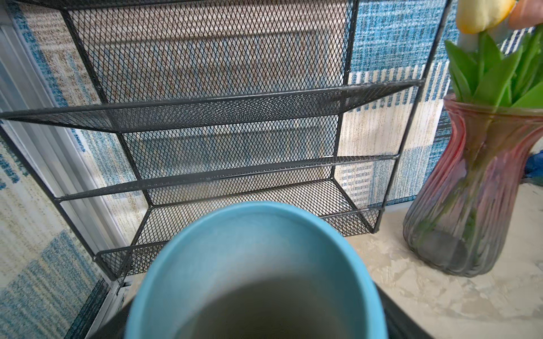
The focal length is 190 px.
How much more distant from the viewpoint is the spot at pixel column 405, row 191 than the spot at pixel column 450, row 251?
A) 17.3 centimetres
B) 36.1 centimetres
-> A) 17.3 centimetres
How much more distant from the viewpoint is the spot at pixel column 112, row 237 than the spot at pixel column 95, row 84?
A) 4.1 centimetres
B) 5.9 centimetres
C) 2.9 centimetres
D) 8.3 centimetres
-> D) 8.3 centimetres
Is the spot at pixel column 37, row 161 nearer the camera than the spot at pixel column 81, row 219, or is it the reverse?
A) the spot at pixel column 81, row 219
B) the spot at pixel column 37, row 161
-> B) the spot at pixel column 37, row 161
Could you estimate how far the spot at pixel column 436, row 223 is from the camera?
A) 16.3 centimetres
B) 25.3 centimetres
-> B) 25.3 centimetres
